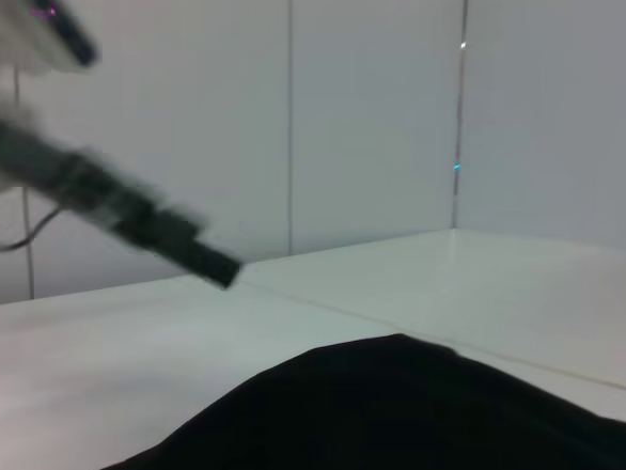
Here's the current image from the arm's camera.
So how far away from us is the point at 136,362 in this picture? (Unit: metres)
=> 0.541 m.
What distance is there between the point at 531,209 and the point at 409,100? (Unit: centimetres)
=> 29.2 cm.
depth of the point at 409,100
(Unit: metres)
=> 1.173 m.
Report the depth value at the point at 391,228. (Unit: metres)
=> 1.190 m.
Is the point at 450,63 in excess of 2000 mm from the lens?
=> No.
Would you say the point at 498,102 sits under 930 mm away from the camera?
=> No.
